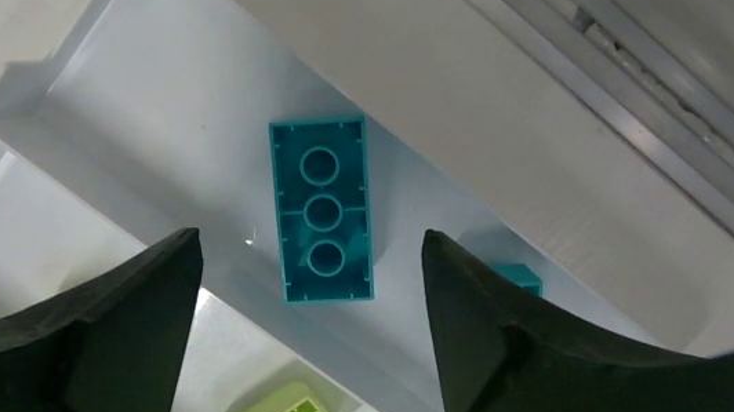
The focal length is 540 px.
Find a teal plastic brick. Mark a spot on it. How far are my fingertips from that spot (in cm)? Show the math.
Where the fingertips would meet: pixel (309, 243), depth ~ 14.9 cm
Teal plastic brick: pixel (320, 171), depth ~ 18.3 cm
Ahead = object depth - fingertip depth = 18.3 - 14.9 = 3.4 cm
Right of the fingertips ~ 0.2 cm
Down from the fingertips ~ -2.0 cm
Distance = sqrt(ahead**2 + right**2 + down**2) = sqrt(3.4**2 + 0.2**2 + (-2.0)**2) = 3.9 cm
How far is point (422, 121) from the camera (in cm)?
19.7
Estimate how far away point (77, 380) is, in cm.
7.8
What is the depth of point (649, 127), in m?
0.208
